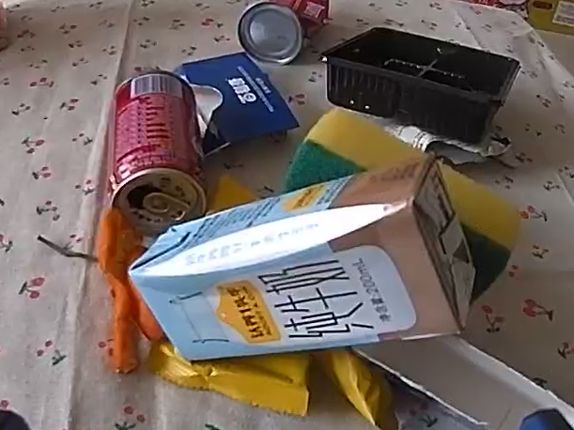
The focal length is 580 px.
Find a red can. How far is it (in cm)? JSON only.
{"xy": [157, 190], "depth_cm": 28.0}
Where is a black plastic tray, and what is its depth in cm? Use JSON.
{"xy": [449, 88], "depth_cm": 30.4}
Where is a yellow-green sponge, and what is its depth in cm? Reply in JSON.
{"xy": [345, 144], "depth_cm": 20.5}
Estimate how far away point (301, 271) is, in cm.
18.3
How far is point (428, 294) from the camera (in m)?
0.168
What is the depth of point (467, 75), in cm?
39.8
